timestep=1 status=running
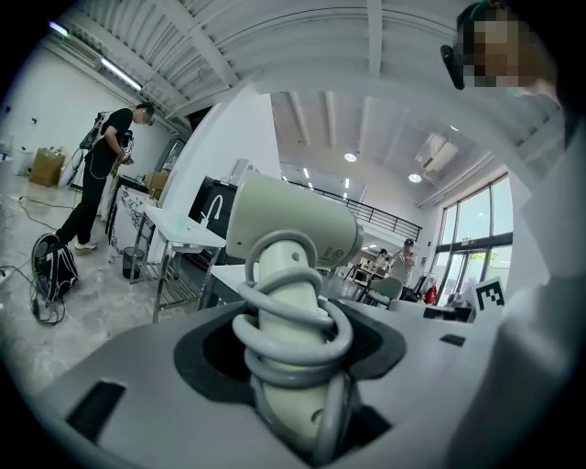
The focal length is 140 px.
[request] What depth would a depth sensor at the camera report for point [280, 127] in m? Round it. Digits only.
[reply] 6.2
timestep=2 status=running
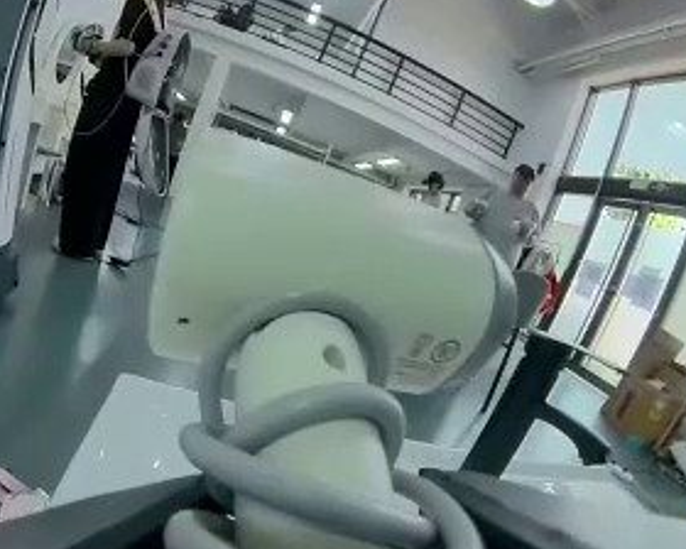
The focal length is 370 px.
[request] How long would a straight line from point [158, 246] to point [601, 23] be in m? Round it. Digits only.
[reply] 6.9
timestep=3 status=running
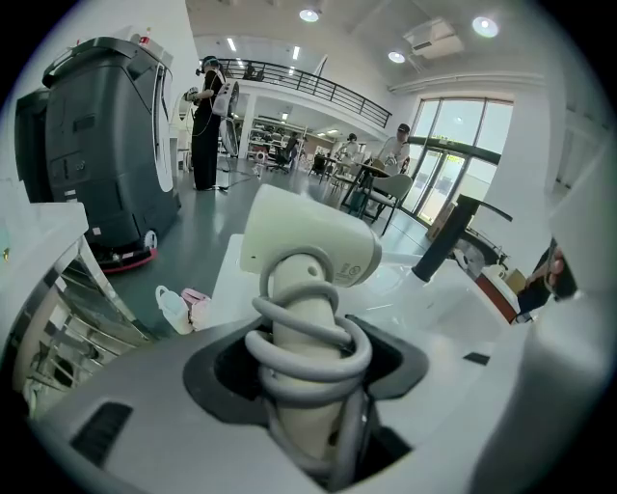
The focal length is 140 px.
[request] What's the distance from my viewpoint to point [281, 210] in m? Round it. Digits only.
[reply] 0.1
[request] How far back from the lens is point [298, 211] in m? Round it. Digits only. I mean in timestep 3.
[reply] 0.1
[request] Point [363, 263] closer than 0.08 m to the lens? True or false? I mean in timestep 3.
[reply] false
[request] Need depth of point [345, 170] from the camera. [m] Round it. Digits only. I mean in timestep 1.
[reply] 6.7
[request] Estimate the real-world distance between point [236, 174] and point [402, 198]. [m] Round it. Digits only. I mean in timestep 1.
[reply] 7.4
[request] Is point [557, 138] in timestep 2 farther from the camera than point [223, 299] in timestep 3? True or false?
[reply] true
